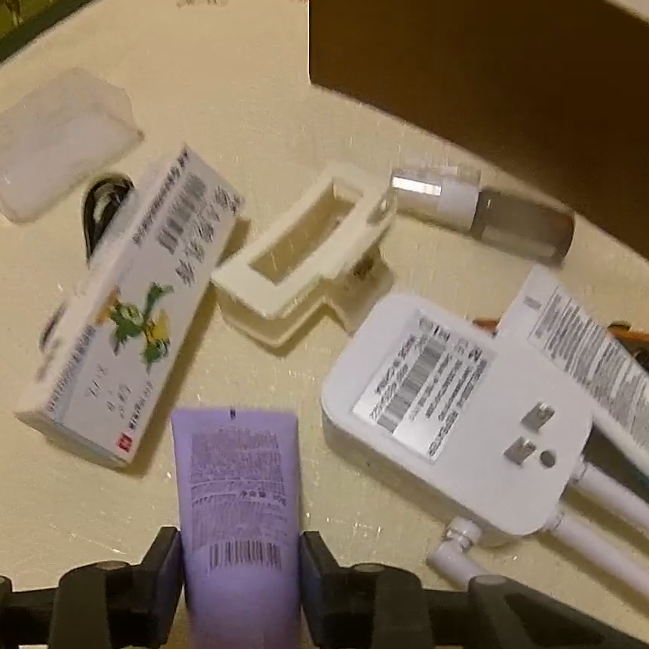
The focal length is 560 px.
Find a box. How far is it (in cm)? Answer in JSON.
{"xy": [114, 343], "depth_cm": 18.7}
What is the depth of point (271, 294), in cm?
20.0
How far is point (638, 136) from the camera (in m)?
0.184
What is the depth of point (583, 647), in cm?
6.4
